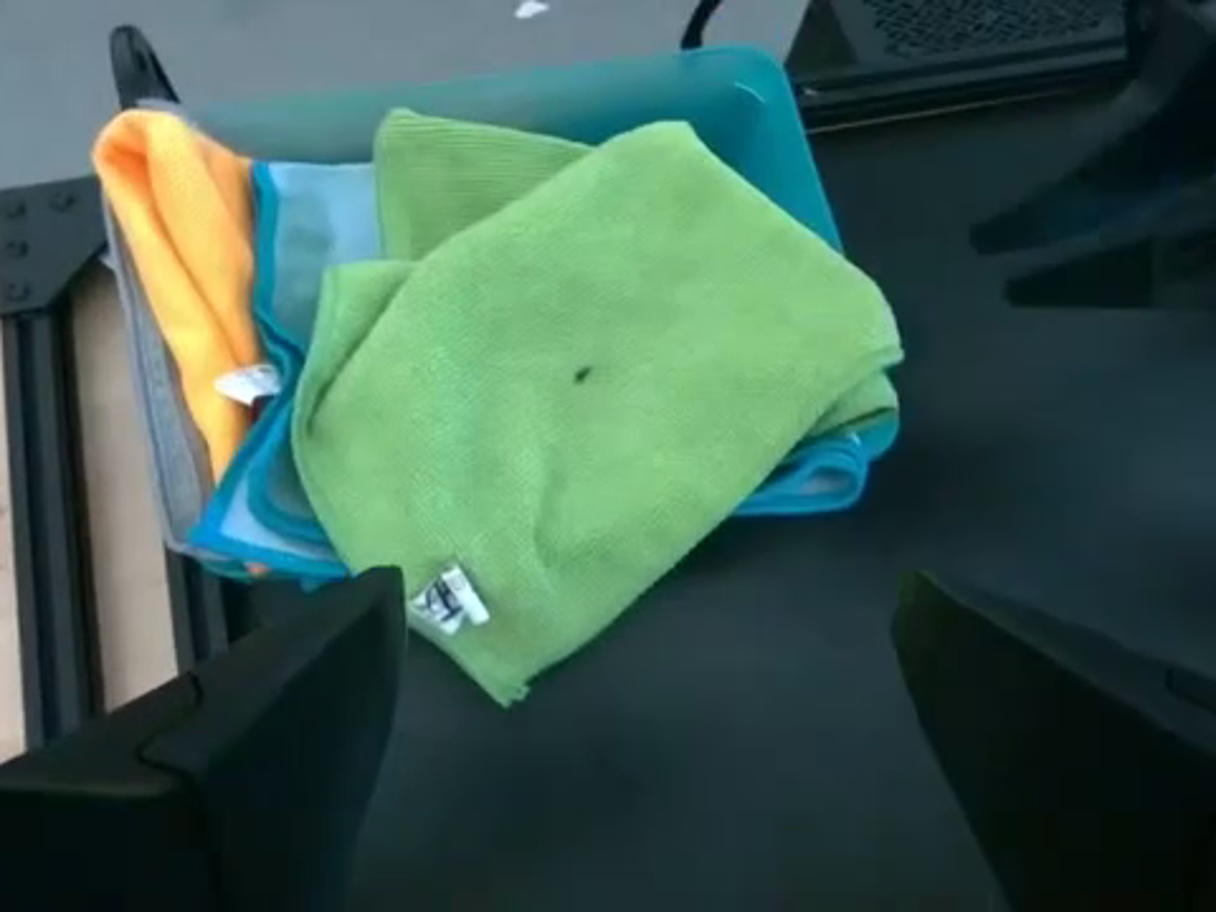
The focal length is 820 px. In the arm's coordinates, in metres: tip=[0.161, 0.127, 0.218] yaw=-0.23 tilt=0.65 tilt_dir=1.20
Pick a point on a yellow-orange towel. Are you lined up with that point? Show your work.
Yellow-orange towel: at (178, 229)
Going straight down, the gripper lands at: (545, 678)
Offset right in the picture ≈ -0.132 m
Offset up in the picture ≈ 0.144 m
Picture right, in the arm's axes = (cos(yaw), sin(yaw)) = (cos(-0.23), sin(-0.23)) = (0.974, -0.228)
Picture up, in the arm's axes = (-sin(yaw), cos(yaw)) = (0.228, 0.974)
Move = offset right × picture right + offset up × picture up = -0.132 × (0.974, -0.228) + 0.144 × (0.228, 0.974) = (-0.096, 0.170) m
Goal = tip + move = (0.161, 0.127) + (-0.096, 0.170) = (0.065, 0.297) m
Distance to move = √((-0.096)² + 0.170²) = 0.195 m
Lined up (within 0.02 m)? 0.195 ≥ 0.02, so no
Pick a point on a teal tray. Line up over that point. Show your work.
Teal tray: at (761, 115)
Going straight down, the gripper lands at: (545, 678)
Offset right in the picture ≈ 0.085 m
Offset up in the picture ≈ 0.230 m
Picture right, in the arm's axes = (cos(yaw), sin(yaw)) = (cos(-0.23), sin(-0.23)) = (0.974, -0.228)
Picture up, in the arm's axes = (-sin(yaw), cos(yaw)) = (0.228, 0.974)
Move = offset right × picture right + offset up × picture up = 0.085 × (0.974, -0.228) + 0.230 × (0.228, 0.974) = (0.135, 0.205) m
Goal = tip + move = (0.161, 0.127) + (0.135, 0.205) = (0.296, 0.332) m
Distance to move = √(0.135² + 0.205²) = 0.245 m
Lined up already (within 0.02 m)? 0.245 ≥ 0.02, so no
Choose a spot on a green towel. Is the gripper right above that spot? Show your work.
Green towel: at (573, 381)
Going straight down, the gripper lands at: (545, 678)
Offset right in the picture ≈ 0.003 m
Offset up in the picture ≈ 0.096 m
Picture right, in the arm's axes = (cos(yaw), sin(yaw)) = (cos(-0.23), sin(-0.23)) = (0.974, -0.228)
Picture up, in the arm's axes = (-sin(yaw), cos(yaw)) = (0.228, 0.974)
Move = offset right × picture right + offset up × picture up = 0.003 × (0.974, -0.228) + 0.096 × (0.228, 0.974) = (0.025, 0.093) m
Goal = tip + move = (0.161, 0.127) + (0.025, 0.093) = (0.186, 0.220) m
Distance to move = √(0.025² + 0.093²) = 0.096 m
Lined up (within 0.02 m)? 0.096 ≥ 0.02, so no
